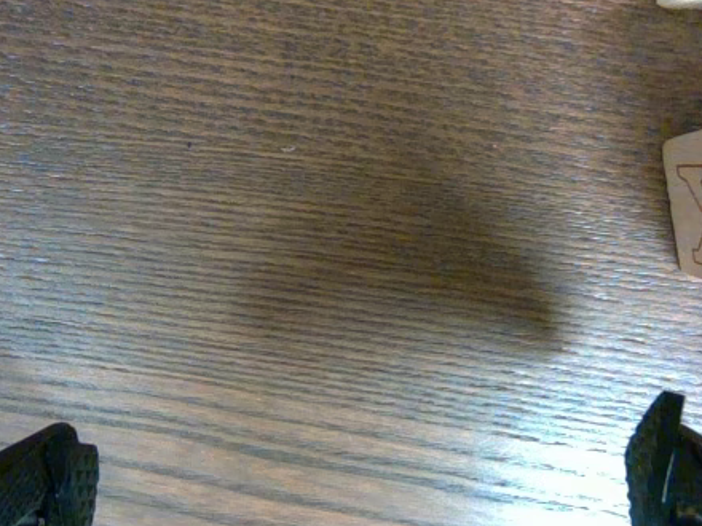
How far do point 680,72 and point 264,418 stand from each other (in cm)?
11.6

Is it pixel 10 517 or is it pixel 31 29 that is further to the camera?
pixel 31 29

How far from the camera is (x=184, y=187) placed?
11.1cm

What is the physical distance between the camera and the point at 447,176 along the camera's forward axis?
11.0 centimetres

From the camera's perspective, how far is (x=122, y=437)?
0.12 metres

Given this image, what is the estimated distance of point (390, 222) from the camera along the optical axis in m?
0.11

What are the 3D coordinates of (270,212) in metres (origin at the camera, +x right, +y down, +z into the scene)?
(-0.017, -0.011, 0.112)

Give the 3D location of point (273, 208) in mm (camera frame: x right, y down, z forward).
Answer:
(-17, -12, 112)

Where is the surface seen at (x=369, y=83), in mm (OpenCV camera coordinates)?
(4, -37, 106)

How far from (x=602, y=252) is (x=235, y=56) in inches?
3.45

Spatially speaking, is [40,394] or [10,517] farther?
[40,394]

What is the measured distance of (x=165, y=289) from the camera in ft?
0.38

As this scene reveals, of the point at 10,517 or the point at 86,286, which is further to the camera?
the point at 86,286

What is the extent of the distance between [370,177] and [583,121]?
4.5 cm

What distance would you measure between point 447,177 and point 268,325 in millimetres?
51

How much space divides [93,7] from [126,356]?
7.6 centimetres

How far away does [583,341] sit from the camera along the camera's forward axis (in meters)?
0.12

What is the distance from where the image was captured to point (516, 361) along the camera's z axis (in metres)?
0.12

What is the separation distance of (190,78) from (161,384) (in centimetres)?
7.0

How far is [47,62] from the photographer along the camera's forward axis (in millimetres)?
106

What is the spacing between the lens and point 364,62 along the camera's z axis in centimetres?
10.5
